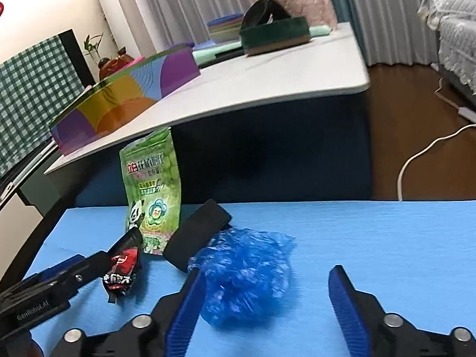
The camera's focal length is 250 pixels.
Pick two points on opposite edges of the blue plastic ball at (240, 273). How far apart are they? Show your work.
True size ≈ 7.1 cm
Endpoints: (239, 328), (241, 227)
Size in the image = sqrt((241 - 239)^2 + (328 - 227)^2) = 101 px
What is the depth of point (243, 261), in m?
0.158
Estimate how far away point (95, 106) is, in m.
0.263
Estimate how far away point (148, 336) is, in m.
0.069
